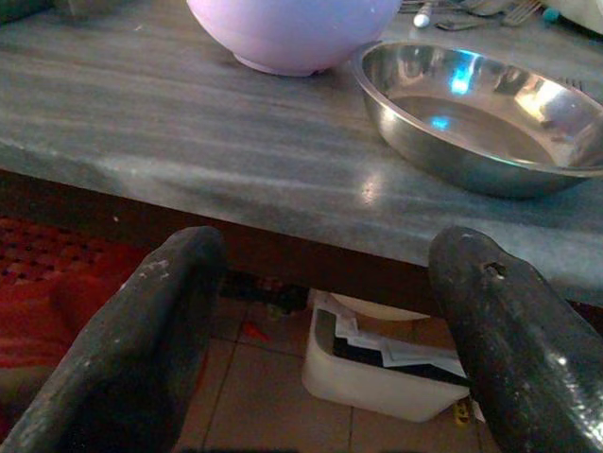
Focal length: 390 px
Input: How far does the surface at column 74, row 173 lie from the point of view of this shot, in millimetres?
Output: 163 millimetres
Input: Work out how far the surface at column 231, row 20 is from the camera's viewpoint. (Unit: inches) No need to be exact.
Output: 8 inches
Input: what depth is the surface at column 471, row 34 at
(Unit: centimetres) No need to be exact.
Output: 40 centimetres
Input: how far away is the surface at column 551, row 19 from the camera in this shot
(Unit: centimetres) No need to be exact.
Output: 51 centimetres
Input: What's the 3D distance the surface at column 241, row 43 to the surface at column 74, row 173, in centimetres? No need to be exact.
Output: 11 centimetres
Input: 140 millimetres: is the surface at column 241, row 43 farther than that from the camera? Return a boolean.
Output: true
